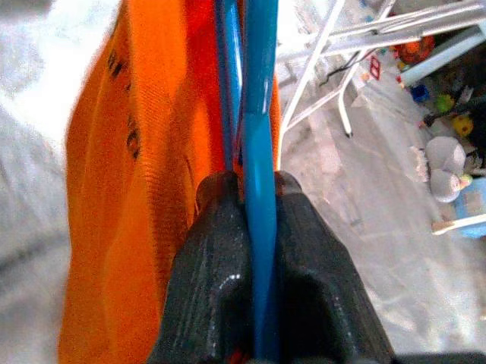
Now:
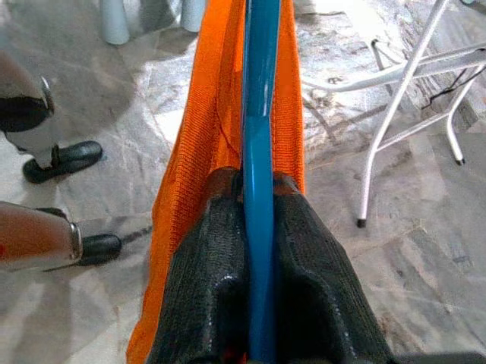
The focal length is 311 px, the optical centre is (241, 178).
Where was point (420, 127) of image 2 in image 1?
[320, 104]
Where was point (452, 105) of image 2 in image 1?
[343, 82]
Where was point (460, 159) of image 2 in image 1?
[349, 132]
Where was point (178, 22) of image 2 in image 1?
out of view
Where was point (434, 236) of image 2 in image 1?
[335, 206]
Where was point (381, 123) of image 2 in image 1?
[288, 101]
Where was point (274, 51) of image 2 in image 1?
moved
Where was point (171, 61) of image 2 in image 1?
[32, 22]
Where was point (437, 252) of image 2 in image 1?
[339, 219]
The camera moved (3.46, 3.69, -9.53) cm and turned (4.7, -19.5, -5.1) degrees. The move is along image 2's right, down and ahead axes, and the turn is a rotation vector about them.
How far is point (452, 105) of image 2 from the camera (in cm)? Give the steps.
Same point in image 1: (343, 82)
Lens distortion: small
With the camera's turn undone = (343, 82) rotated by (-4.7, 19.5, 5.1) degrees = (486, 109)
Shift in x = 486 − 452 = 34 px
Pixels from centre = 486 − 241 = 245 px
Depth = (focal length × move right − pixels from centre × move ahead) ÷ shift = (311 × 3.46 − 245 × (-9.53)) ÷ 34 = (1076.06 − (-2334.85)) ÷ 34 = 3410.91 ÷ 34 = 100.3 cm
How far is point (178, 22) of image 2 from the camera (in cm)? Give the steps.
Same point in image 1: out of view, so can't triangulate
Depth ≈ 104.3 cm
